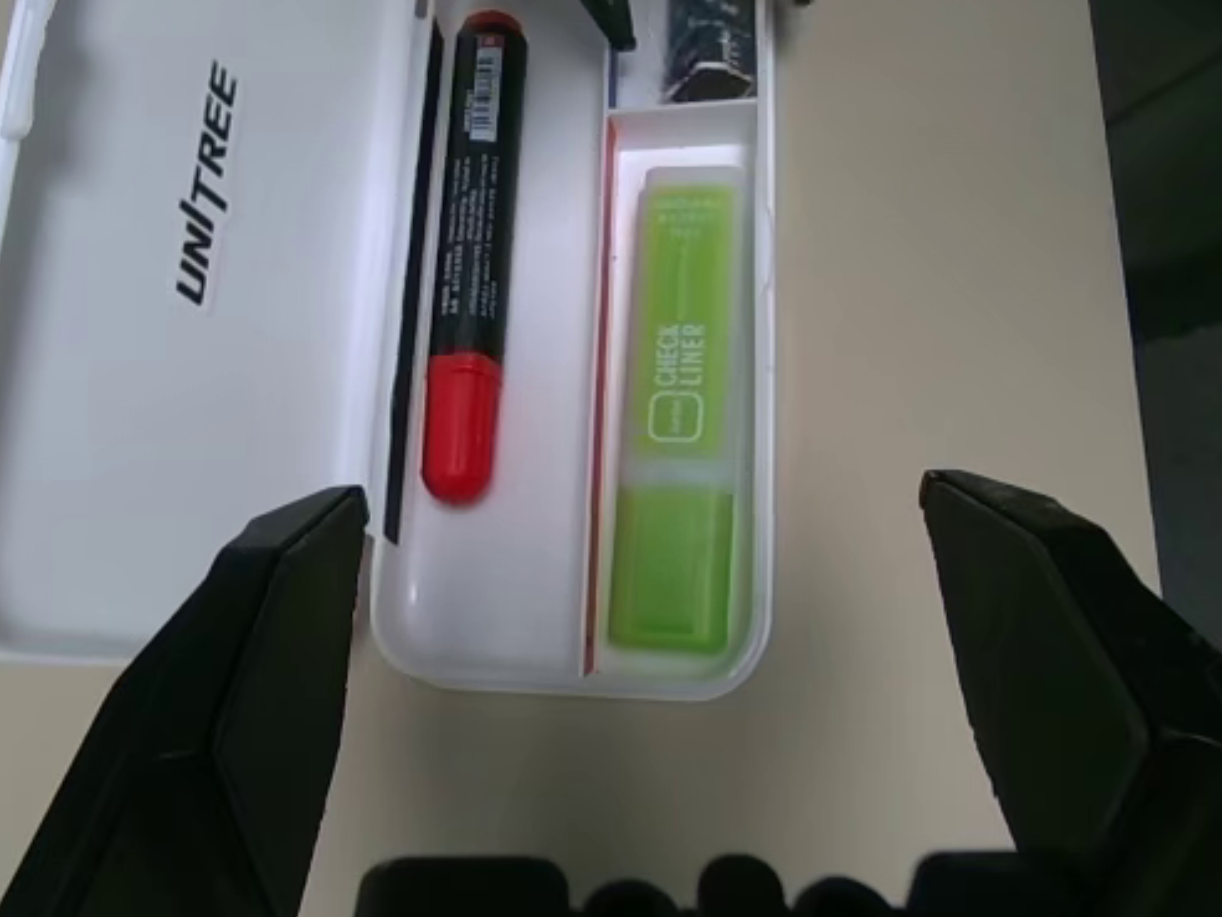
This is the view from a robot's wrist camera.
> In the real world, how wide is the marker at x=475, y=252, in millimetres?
17 mm.
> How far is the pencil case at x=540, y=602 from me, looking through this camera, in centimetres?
22 cm.
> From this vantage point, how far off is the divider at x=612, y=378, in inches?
9 in.
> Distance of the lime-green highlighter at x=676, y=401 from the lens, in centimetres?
22 cm.
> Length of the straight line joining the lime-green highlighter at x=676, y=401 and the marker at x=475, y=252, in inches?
2 in.
